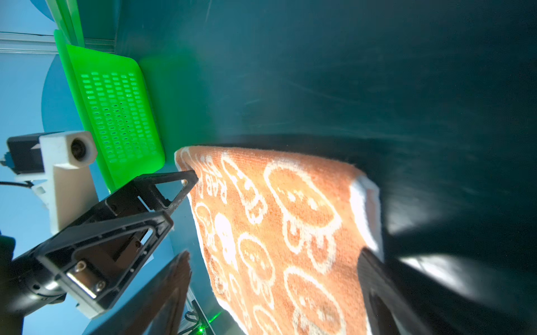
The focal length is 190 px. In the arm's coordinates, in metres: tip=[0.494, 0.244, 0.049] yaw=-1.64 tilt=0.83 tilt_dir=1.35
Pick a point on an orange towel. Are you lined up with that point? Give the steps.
Orange towel: pixel (286, 212)
Spot straight below the gripper: (305, 231)
Error right in the picture ~ -0.015 m
Error up in the picture ~ 0.005 m
Picture right, in the arm's axes = (cos(yaw), sin(yaw)) = (cos(-1.64), sin(-1.64)) = (-0.069, -0.998)
Picture up, in the arm's axes = (-sin(yaw), cos(yaw)) = (0.998, -0.069)
Move = error right * picture right + error up * picture up = -0.015 * (-0.069, -0.998) + 0.005 * (0.998, -0.069) = (0.006, 0.015) m
New position = tip + move = (0.494, 0.244) + (0.006, 0.015) = (0.500, 0.259) m
Length of the move = sqrt(0.006**2 + 0.015**2) = 0.016 m
Lined up (within 0.02 m)? 0.016 < 0.02, so yes
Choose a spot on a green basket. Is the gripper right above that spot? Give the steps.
Green basket: pixel (105, 77)
Spot straight below the gripper: (305, 231)
Error right in the picture ~ -0.357 m
Error up in the picture ~ 0.085 m
Picture right, in the arm's axes = (cos(yaw), sin(yaw)) = (cos(-1.64), sin(-1.64)) = (-0.069, -0.998)
Picture up, in the arm's axes = (-sin(yaw), cos(yaw)) = (0.998, -0.069)
Move = error right * picture right + error up * picture up = -0.357 * (-0.069, -0.998) + 0.085 * (0.998, -0.069) = (0.109, 0.350) m
New position = tip + move = (0.494, 0.244) + (0.109, 0.350) = (0.603, 0.594) m
Length of the move = sqrt(0.109**2 + 0.350**2) = 0.367 m
Lined up (within 0.02 m)? 0.367 >= 0.02, so no
